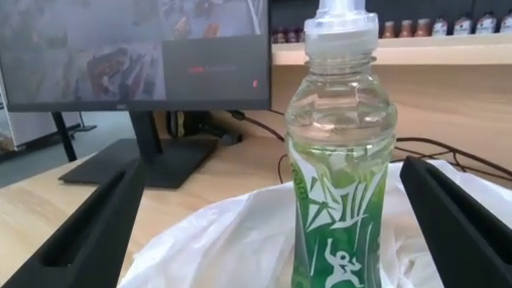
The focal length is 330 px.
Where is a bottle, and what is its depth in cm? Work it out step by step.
Position in the image: (341, 112)
Edge pixels: (291, 167), (386, 167)
Size in pixels = 386 - 291 = 95 px
Real size: about 5.4 cm
Distance = focal length * real size / size in pixels = 330 * 5.4 / 95 = 18.8 cm
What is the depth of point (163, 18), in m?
0.475
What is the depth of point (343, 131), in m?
0.174
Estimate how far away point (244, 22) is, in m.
0.440
